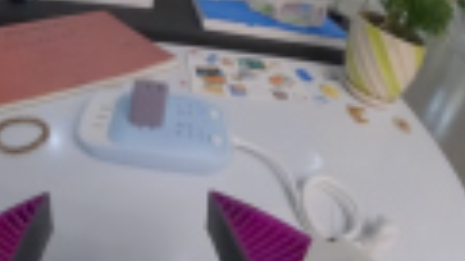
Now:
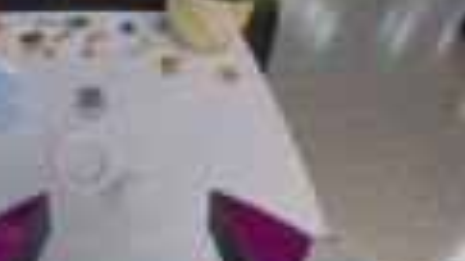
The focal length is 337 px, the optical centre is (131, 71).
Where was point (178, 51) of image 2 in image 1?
[356, 101]
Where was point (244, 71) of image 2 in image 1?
[411, 122]
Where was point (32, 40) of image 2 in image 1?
[212, 75]
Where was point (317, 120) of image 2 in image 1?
hidden
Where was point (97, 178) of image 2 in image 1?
[346, 226]
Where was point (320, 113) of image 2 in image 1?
hidden
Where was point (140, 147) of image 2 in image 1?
[369, 192]
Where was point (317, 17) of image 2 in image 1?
hidden
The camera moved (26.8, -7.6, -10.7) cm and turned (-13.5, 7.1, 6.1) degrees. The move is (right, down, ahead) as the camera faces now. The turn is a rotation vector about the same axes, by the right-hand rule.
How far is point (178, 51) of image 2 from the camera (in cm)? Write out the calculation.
Same point in image 1: (356, 101)
Lens distortion: too large to triangulate
Depth ≈ 69.1 cm
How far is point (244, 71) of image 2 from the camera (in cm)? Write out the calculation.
Same point in image 1: (411, 122)
Lens distortion: too large to triangulate
Depth ≈ 66.3 cm
